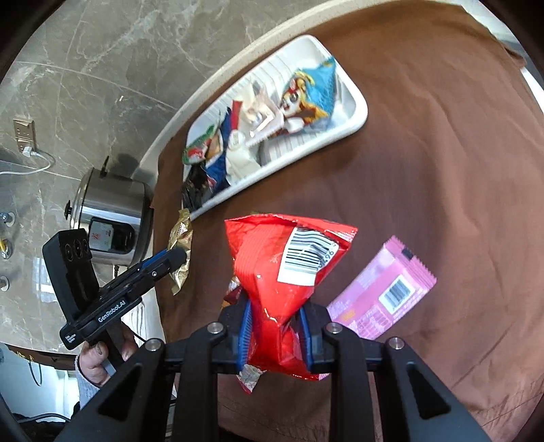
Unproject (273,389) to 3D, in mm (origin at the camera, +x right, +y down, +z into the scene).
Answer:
(1, 168, 179)

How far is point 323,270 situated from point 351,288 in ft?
0.243

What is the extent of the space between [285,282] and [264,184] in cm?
16.2

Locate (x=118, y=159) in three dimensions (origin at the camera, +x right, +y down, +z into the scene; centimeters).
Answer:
(-43.9, -21.1, 44.3)

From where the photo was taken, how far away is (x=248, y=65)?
0.249 metres

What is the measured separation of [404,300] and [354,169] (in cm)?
11.5

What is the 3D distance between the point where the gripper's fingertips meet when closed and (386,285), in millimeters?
80

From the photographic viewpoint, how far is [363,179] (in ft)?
0.522

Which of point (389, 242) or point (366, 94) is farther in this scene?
point (366, 94)

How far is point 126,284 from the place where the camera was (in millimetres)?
144

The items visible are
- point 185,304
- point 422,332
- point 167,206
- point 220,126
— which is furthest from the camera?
point 167,206

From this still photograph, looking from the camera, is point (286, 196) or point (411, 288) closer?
point (411, 288)

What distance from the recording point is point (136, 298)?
0.146 meters

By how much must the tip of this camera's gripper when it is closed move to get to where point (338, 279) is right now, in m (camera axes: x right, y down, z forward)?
(0.053, 0.001, 0.032)

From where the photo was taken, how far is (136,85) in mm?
246

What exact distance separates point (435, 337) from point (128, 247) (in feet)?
1.819

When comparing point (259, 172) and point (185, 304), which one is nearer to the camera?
point (259, 172)

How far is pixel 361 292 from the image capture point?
0.140 metres

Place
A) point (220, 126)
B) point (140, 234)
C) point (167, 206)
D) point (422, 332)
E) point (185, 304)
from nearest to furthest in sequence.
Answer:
1. point (422, 332)
2. point (220, 126)
3. point (185, 304)
4. point (167, 206)
5. point (140, 234)

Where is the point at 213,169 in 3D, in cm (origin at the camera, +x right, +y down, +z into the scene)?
(-6.9, -7.6, 22.8)

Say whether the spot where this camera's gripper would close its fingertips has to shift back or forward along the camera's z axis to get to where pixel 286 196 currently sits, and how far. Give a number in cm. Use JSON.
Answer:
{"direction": "forward", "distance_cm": 7.9}

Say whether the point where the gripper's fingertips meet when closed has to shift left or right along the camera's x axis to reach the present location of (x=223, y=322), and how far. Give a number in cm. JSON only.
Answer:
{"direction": "left", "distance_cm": 2.3}

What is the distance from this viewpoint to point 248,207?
24.0 cm

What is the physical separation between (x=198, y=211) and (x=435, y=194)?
259mm

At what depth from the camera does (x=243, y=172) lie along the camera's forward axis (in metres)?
0.206

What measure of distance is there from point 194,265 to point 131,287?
0.498ft

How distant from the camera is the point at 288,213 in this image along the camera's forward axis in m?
0.204
